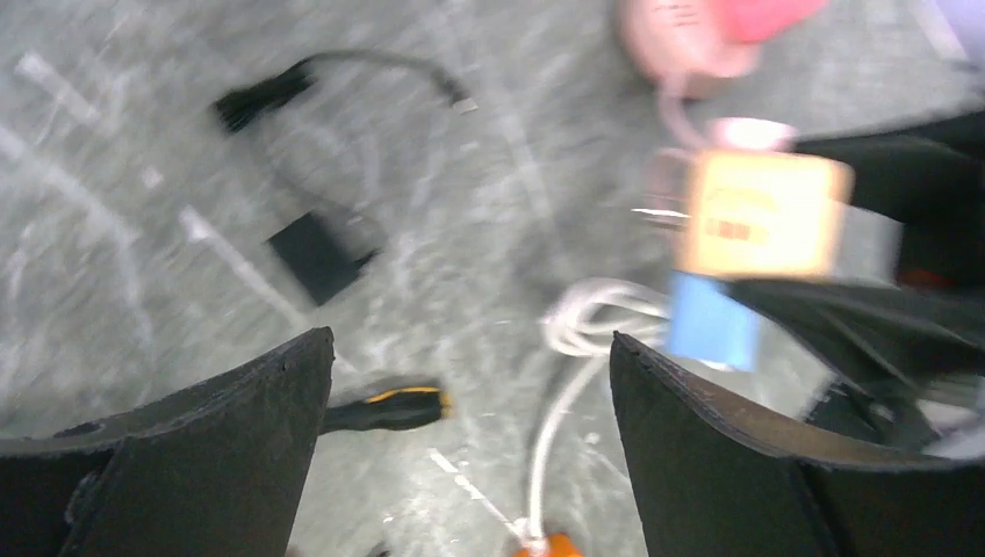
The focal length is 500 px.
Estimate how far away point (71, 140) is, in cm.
28.0
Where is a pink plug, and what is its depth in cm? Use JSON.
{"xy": [743, 26], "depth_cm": 34.6}
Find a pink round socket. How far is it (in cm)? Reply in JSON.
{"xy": [750, 134], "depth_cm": 22.3}
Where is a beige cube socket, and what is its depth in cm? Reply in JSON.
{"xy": [768, 197], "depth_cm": 21.0}
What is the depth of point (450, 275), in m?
0.339
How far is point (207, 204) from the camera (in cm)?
29.9
